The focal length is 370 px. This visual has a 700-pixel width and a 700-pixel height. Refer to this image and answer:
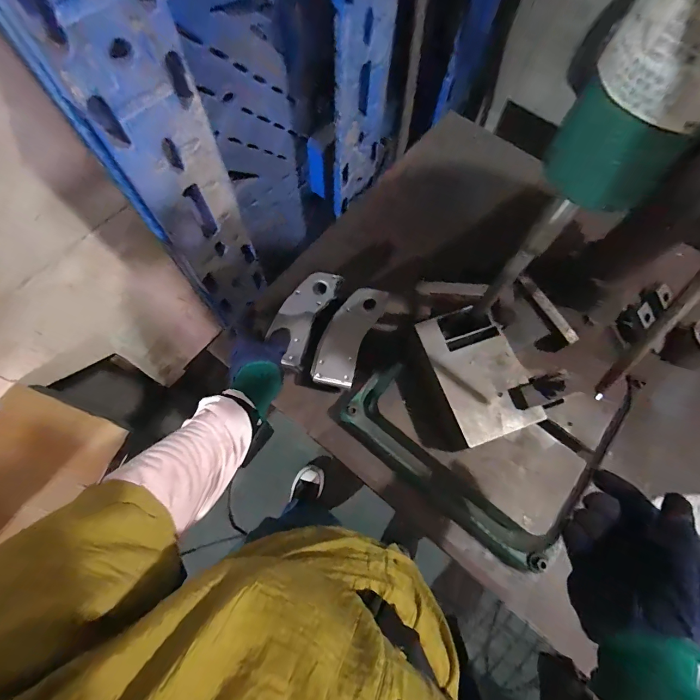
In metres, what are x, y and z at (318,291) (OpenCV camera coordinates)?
(-0.052, -0.096, 0.610)

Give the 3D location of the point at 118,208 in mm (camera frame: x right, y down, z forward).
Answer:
(-454, -277, 727)

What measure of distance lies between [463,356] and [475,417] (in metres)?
0.086

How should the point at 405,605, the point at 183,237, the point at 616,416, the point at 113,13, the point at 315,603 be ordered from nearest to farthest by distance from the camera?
the point at 315,603 < the point at 405,605 < the point at 113,13 < the point at 616,416 < the point at 183,237

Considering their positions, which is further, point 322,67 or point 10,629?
point 322,67

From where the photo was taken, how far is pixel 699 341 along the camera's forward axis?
0.634 meters

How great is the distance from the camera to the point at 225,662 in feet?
0.603

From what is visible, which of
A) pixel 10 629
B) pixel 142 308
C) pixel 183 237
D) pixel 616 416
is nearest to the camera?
pixel 10 629

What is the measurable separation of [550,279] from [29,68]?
2.611ft

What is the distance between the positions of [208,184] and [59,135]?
0.229m

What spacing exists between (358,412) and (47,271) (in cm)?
61.9

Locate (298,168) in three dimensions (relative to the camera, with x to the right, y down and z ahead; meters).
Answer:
(-0.131, -0.458, 0.934)

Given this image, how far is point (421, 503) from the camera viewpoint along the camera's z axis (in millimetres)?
594

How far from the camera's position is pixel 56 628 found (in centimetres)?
18.7

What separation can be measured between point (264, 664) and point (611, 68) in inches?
14.64

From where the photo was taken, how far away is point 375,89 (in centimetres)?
77.7

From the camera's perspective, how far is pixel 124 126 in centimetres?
46.2

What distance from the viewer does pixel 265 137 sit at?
794mm

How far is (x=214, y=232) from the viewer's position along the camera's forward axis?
710 millimetres

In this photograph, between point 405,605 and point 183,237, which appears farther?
point 183,237

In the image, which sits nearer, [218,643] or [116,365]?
[218,643]

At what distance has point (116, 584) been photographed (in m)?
0.229

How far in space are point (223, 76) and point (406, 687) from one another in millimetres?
842
